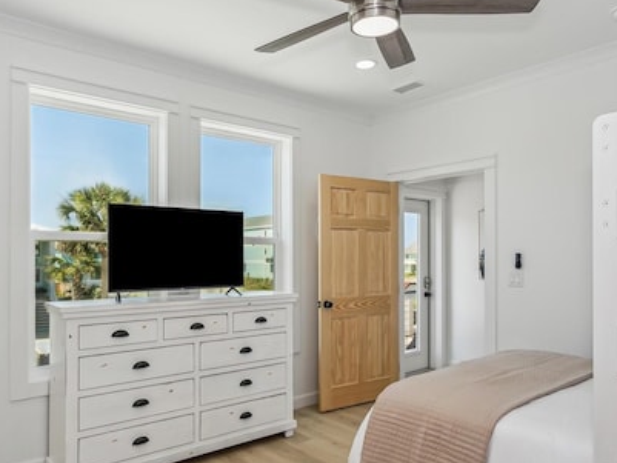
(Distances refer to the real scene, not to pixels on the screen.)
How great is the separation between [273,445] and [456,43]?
3.01 m

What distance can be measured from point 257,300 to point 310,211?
1215 mm

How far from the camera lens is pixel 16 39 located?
2864 millimetres

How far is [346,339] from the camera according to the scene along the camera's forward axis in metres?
4.12

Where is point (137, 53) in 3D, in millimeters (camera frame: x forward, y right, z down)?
(3289, -1180, -1225)

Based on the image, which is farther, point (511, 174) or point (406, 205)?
point (406, 205)

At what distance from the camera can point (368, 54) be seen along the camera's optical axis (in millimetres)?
3319

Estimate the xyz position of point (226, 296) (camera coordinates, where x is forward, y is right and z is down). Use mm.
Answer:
(3331, -585, 467)

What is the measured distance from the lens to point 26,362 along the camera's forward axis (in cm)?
280

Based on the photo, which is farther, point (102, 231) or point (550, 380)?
point (102, 231)

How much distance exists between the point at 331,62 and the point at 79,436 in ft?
9.55

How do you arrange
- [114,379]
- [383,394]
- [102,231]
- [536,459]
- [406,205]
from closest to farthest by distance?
1. [536,459]
2. [383,394]
3. [114,379]
4. [102,231]
5. [406,205]

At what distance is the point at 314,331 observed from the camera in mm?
4278

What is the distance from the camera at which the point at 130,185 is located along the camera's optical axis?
337 centimetres

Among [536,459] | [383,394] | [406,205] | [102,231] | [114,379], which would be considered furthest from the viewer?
[406,205]

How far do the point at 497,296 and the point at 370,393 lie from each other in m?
1.44

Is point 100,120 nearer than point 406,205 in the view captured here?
Yes

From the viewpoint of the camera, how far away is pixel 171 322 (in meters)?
2.91

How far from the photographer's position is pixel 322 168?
14.5 ft

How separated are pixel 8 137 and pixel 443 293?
14.6ft

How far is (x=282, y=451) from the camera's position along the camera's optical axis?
3.14 m

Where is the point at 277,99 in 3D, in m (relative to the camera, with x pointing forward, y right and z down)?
(4.08, -0.27, -1.13)

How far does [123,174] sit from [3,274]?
1018 millimetres
